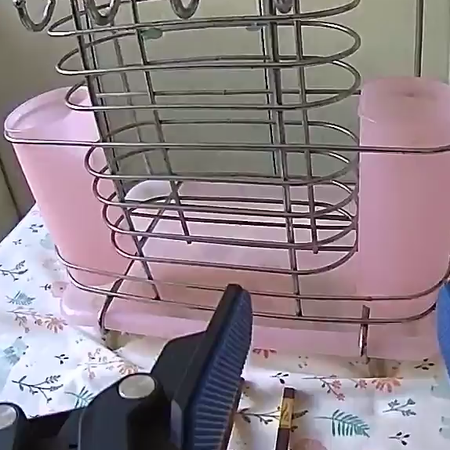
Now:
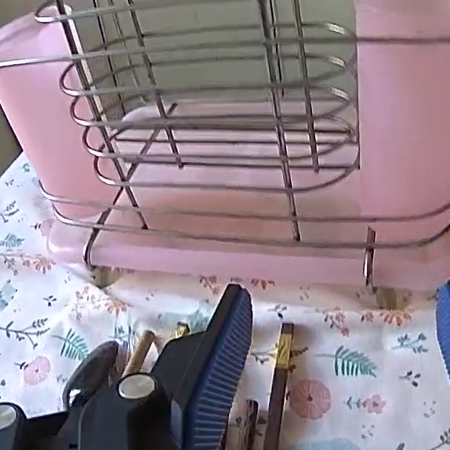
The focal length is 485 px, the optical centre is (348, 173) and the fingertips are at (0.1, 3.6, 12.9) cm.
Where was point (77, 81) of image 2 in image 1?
[101, 164]
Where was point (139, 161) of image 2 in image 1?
[151, 235]
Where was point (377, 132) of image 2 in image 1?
[374, 221]
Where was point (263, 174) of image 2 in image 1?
[269, 253]
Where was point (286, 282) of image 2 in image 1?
[287, 352]
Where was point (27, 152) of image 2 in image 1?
[42, 218]
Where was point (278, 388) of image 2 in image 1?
[281, 445]
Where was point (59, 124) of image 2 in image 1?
[79, 199]
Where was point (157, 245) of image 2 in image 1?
[167, 314]
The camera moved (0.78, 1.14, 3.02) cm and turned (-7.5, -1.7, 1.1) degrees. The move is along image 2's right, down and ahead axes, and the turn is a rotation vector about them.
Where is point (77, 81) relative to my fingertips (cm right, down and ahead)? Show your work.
Match in image 1: (101, 164)
Lens distortion: too large to triangulate
Depth ~ 23.5 cm
Right of the camera ~ -15.1 cm
Down from the camera ~ -5.1 cm
Offset = (right, down, depth) - fingertips = (-15.1, -5.1, 23.5) - (0.1, 3.6, 12.9) = (-15.2, -8.7, 10.6) cm
Between the fingers? no
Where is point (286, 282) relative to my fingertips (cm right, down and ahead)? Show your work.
Match in image 1: (287, 352)
Lens distortion: large, but it mostly cancels out here
Without the rotation = (287, 352) rotated by (7.5, 1.7, -1.1) degrees = (306, 283)
Disparity in x = 306 - 286 = 20 px
Pixels from centre = 306 - 348 = -42 px
Depth = (focal length * move right - pixels from centre * move ahead) / disparity = (485 * 0.78 - (-42) * 3.02) / 20 = (378.3 - (-126.84)) / 20 = 505.14 / 20 = 25.3 cm
Right of the camera ~ -3.3 cm
Down from the camera ~ 5.8 cm
Offset = (right, down, depth) - fingertips = (-3.3, 5.8, 25.3) - (0.1, 3.6, 12.9) = (-3.4, 2.2, 12.4) cm
Between the fingers? no
